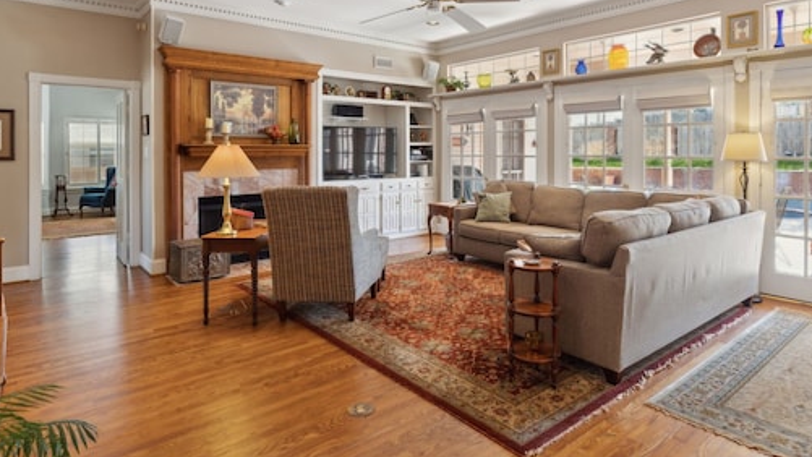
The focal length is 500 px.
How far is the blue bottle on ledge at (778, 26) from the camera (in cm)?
431.6
